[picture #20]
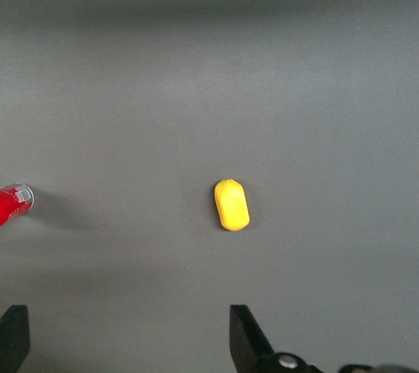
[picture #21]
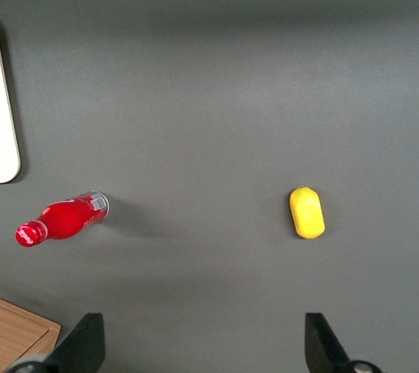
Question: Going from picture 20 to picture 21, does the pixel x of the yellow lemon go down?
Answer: no

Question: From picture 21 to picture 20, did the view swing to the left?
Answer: no

